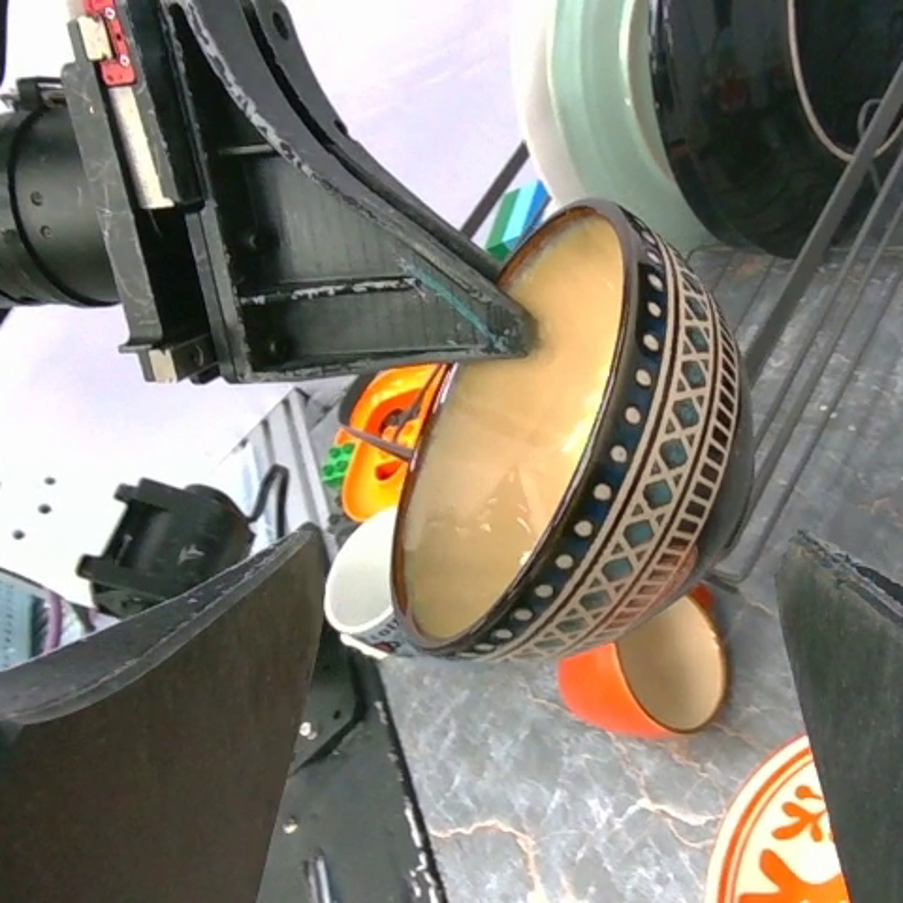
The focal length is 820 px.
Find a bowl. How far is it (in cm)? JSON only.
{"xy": [576, 493], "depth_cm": 14.5}
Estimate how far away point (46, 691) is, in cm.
7.6
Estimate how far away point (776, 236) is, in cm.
38.0
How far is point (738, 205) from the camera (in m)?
0.36
